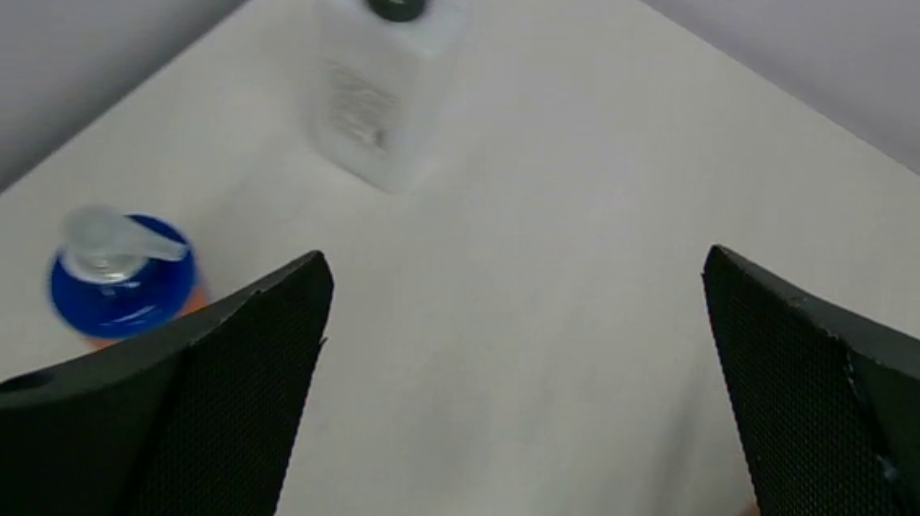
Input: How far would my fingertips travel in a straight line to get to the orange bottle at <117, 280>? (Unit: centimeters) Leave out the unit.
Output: 17.2
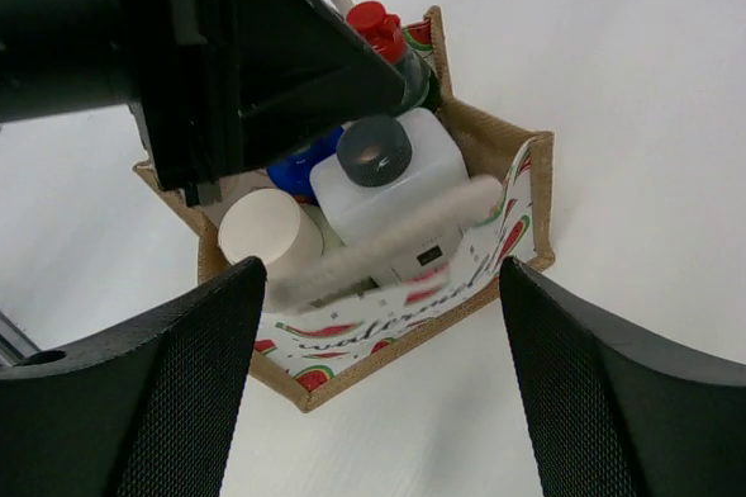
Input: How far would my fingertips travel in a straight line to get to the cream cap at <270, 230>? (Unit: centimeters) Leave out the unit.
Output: 12.6
